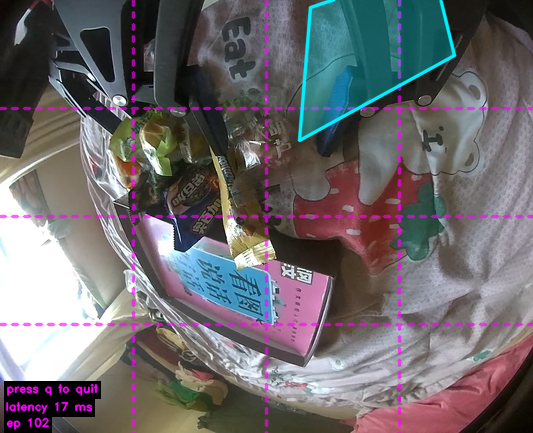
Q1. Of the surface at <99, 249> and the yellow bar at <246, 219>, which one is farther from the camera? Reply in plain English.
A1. the surface at <99, 249>

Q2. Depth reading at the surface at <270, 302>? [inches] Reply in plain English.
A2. Roughly 8.8 in.

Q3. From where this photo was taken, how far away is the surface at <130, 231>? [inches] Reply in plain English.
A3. Close to 10.9 in.

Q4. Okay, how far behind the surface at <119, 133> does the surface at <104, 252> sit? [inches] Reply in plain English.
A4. 43.4 in.

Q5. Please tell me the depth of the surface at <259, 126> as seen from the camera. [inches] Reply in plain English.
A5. The camera is 4.0 in from the surface at <259, 126>.

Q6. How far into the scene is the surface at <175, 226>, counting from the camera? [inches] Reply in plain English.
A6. 5.8 in or so.

